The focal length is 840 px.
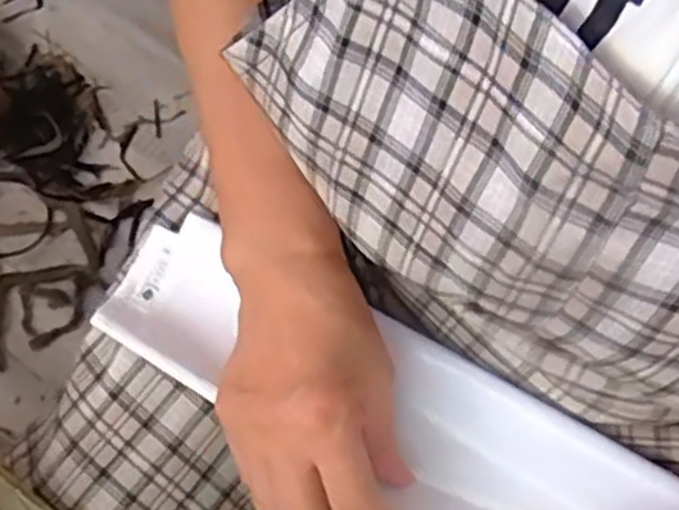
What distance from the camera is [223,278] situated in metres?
0.438

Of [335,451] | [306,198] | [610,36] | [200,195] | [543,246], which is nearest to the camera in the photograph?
[610,36]

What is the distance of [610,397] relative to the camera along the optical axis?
366mm

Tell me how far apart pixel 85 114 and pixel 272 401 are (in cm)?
77.0

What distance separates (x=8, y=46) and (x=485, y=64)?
3.150 ft

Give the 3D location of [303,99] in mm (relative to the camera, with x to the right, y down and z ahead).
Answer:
(-13, -57, 309)

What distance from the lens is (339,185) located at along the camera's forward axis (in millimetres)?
325

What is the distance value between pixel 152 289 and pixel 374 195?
0.175 m

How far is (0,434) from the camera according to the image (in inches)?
34.52

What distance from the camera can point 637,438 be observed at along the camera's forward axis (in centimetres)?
40.7

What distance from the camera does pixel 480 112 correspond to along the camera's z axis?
266mm

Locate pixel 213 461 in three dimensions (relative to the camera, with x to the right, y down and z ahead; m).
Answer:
(-0.065, 0.106, 0.430)

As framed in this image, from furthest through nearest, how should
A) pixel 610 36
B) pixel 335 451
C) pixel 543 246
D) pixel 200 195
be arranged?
pixel 200 195 → pixel 335 451 → pixel 543 246 → pixel 610 36

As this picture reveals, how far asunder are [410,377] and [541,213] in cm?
17.8

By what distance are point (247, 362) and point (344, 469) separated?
0.068 m

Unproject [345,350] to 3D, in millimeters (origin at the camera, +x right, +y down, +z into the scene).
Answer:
(3, 42, 370)

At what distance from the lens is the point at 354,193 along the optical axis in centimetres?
32.2

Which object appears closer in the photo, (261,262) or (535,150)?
(535,150)

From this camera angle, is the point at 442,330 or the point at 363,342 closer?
the point at 363,342

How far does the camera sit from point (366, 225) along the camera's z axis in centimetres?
32.9

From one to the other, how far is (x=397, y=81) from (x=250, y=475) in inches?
7.72

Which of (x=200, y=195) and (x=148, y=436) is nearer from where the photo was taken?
(x=148, y=436)

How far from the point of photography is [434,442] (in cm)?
42.0
